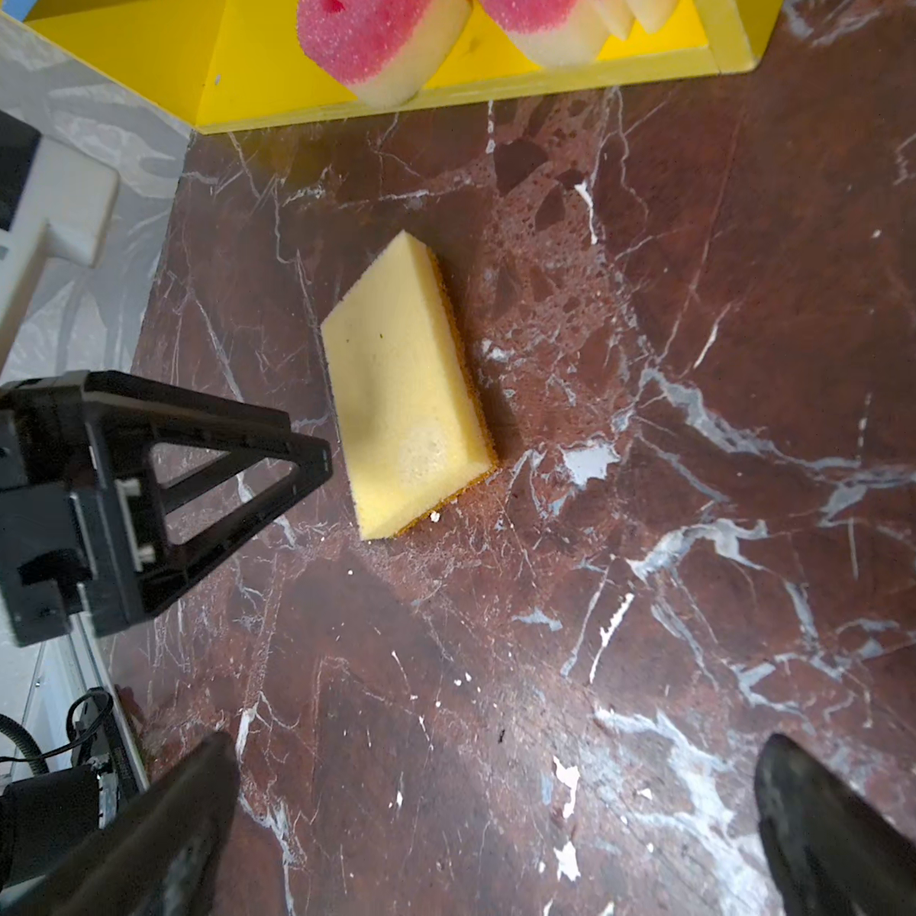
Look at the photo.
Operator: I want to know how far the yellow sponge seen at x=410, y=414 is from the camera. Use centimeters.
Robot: 21.8 cm
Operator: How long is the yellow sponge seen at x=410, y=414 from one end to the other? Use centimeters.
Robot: 11.5 cm
